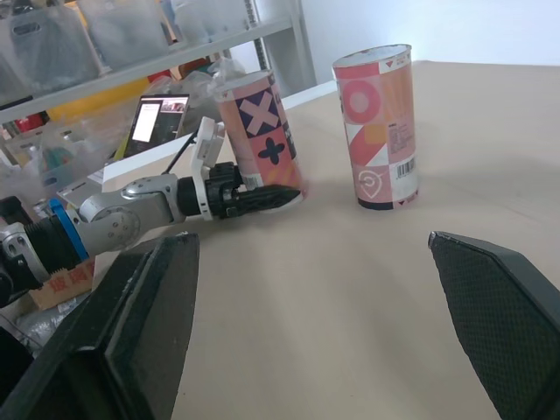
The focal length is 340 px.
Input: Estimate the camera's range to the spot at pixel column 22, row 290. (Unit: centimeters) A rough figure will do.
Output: 32 cm
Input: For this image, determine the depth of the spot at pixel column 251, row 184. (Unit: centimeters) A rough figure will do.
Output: 38 cm
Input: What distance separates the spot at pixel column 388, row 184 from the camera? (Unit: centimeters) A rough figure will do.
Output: 33 cm
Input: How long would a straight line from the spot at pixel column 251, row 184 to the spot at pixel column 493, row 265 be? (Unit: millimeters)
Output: 320 mm
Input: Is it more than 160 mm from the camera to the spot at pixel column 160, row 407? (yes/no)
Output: No
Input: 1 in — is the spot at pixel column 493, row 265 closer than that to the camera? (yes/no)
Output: No
